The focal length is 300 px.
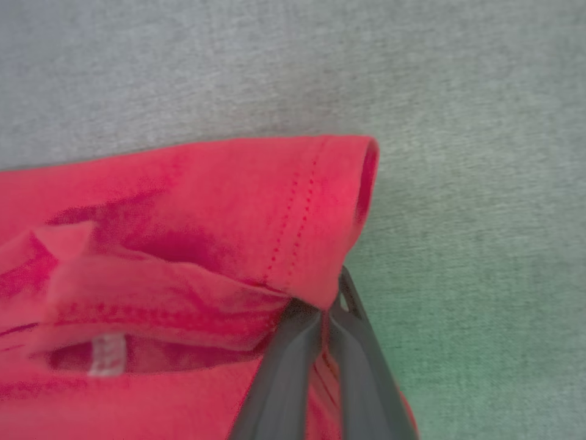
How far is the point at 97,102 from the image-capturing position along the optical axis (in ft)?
0.439

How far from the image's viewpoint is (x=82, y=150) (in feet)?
0.442

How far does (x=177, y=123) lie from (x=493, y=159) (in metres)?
0.123

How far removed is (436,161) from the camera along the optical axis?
0.106 m

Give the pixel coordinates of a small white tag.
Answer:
[105,354]

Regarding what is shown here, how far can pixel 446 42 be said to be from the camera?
10.5 cm

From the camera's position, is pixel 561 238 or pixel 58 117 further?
pixel 58 117

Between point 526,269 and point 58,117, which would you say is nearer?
point 526,269

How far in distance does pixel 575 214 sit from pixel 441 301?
0.192 ft

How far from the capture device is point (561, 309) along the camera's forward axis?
0.329ft

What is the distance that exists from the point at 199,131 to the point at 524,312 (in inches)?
5.66

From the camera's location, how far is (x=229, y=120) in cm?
12.1

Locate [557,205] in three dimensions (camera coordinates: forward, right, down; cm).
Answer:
(10.0, 9.7, -0.5)

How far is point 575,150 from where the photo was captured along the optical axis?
96 millimetres

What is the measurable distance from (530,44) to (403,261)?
9.3 centimetres

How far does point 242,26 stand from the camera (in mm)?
122

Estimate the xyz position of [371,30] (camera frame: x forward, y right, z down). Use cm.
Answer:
(11.1, 3.0, -7.2)
